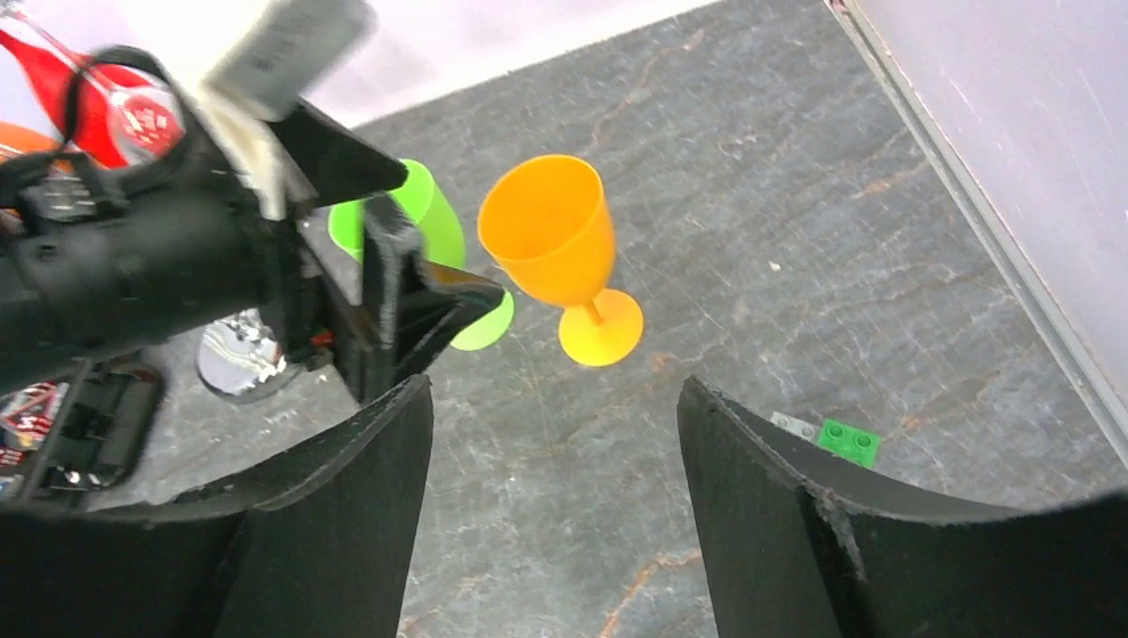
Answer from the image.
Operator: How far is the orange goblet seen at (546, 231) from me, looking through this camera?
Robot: The camera is 40.3 cm from the orange goblet seen at (546, 231).
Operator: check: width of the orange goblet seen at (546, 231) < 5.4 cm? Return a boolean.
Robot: false
